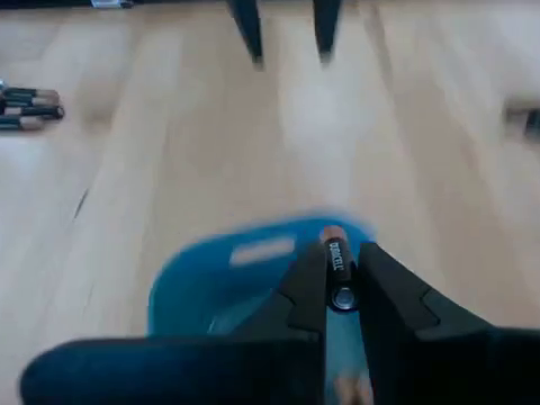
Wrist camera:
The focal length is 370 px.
pixel (413,306) depth value (inches): 2.6
estimated depth of pixel (369,83) (inches): 13.0
camera depth of pixel (224,150) (inches): 11.6
viewer distance to pixel (433,93) (inches): 12.4
pixel (519,107) observed depth (inches): 11.7
pixel (390,149) camera distance (inches): 11.1
pixel (54,20) camera distance (inches): 17.3
